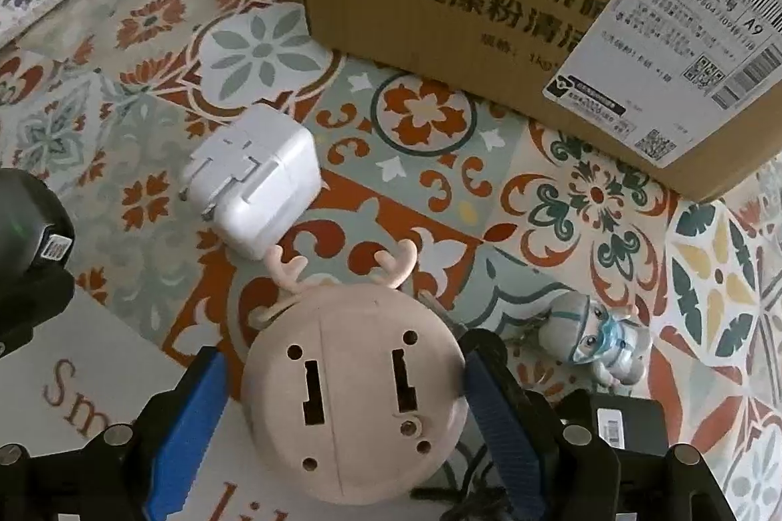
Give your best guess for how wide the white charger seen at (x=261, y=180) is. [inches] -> 1.7 inches.
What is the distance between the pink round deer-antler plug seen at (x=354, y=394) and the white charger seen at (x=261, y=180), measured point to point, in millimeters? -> 70 millimeters.
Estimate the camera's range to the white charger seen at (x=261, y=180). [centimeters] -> 12.5 centimeters.
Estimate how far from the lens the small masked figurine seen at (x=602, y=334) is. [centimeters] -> 12.3 centimeters.
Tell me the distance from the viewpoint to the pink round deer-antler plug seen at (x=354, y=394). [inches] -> 4.3 inches.
